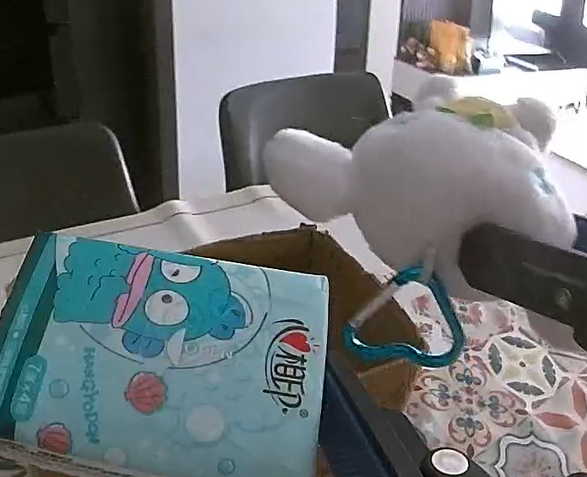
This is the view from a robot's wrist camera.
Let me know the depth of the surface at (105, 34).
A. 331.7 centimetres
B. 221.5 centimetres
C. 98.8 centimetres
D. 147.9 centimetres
D. 147.9 centimetres
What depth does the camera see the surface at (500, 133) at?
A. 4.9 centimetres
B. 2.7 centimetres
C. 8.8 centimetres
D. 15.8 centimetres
D. 15.8 centimetres
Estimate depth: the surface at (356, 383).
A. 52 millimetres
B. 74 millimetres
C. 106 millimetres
C. 106 millimetres
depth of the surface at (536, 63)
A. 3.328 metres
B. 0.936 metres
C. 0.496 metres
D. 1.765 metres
A. 3.328 metres
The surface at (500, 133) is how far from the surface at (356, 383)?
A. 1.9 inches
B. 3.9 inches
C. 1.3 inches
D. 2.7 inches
B. 3.9 inches
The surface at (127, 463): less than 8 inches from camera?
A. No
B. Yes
B. Yes
